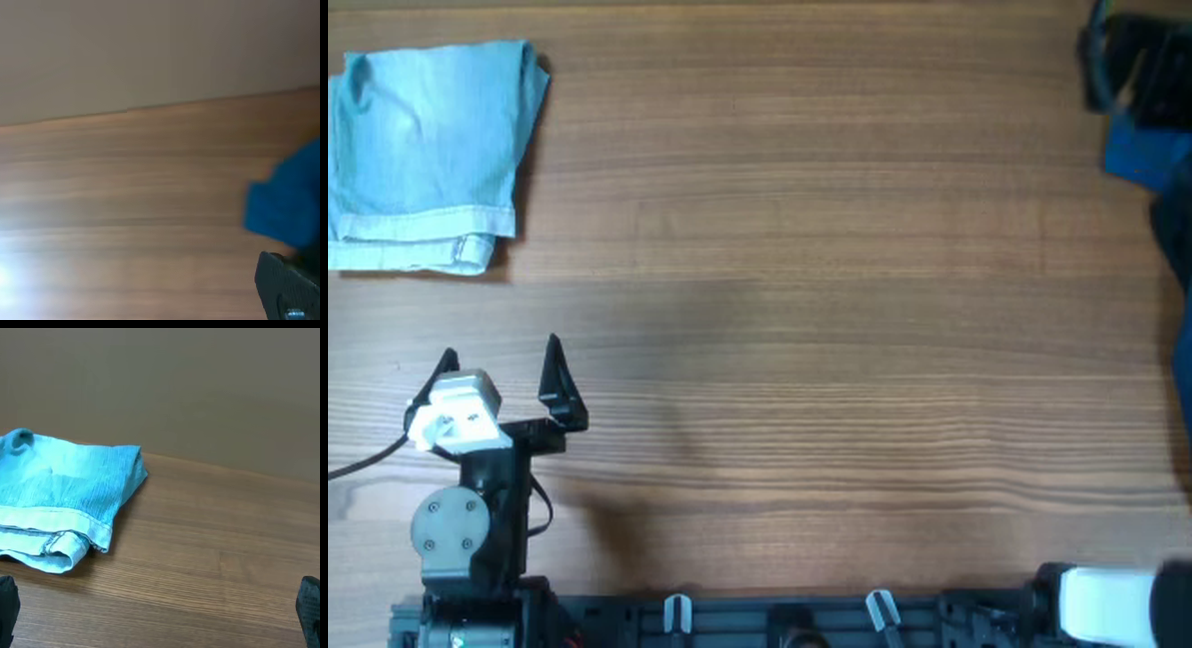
Input: teleop check: sideways distance from claw to the dark blue garment at (313, 200)?
Output: Right by 10.8 inches
Input: Along the approach axis, how far is the dark blue garment at (313, 200) ahead of the jaws?
Output: 11.3 inches
